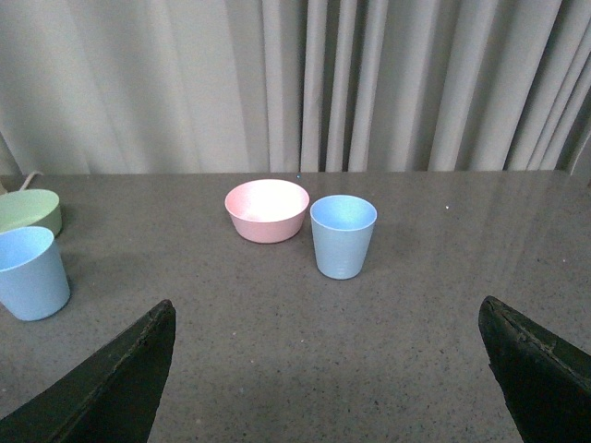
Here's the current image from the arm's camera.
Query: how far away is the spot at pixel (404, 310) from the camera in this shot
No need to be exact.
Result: The depth is 41 cm.
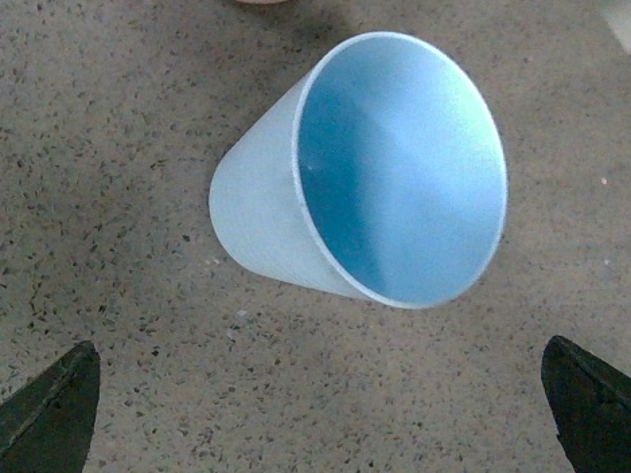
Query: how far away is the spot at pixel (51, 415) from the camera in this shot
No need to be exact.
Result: The depth is 8 cm.
